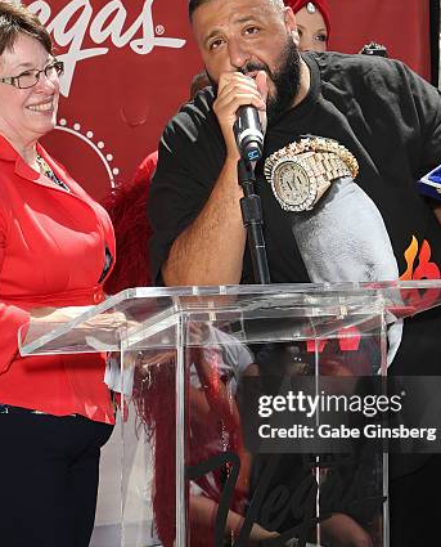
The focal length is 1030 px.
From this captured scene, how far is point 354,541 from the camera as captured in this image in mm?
1284

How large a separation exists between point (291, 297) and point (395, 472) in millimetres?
761

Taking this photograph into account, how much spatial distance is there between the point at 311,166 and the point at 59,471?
0.74 m

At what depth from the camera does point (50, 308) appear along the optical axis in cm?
190

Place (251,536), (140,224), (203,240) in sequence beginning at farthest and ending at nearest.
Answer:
(140,224), (203,240), (251,536)

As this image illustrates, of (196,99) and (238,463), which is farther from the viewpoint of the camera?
(196,99)

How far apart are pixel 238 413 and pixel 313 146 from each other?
2.69 ft

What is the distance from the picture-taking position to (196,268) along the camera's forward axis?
1.82 meters

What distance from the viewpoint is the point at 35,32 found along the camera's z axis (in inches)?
82.0

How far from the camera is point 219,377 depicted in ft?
4.05

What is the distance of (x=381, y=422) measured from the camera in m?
1.34

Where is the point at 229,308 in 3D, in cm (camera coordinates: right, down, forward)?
(1, 4, 125)

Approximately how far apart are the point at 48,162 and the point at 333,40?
225 cm

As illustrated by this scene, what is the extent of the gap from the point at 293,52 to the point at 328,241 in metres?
0.37

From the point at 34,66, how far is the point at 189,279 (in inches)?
22.4

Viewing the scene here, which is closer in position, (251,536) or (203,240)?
(251,536)

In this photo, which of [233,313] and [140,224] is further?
[140,224]

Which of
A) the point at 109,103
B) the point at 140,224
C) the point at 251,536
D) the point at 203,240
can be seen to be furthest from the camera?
the point at 109,103

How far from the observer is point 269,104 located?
1.93 metres

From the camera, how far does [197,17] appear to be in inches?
78.3

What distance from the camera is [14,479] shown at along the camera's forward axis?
6.11ft

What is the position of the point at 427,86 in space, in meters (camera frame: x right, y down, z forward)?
(0.42, -0.38, 2.09)

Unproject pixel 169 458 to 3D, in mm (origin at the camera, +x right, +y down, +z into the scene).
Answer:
(-61, 221, 1232)
